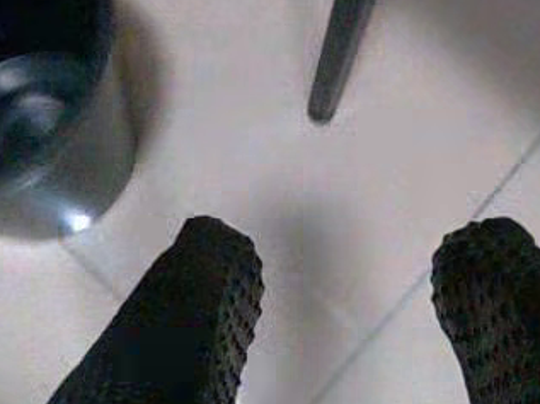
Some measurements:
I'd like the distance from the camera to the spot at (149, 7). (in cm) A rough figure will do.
around 70 cm
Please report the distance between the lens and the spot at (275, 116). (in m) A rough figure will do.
around 0.68 m
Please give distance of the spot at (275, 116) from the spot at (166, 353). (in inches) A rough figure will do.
around 24 in
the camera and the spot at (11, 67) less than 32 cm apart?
no
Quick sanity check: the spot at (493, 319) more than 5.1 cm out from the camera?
yes
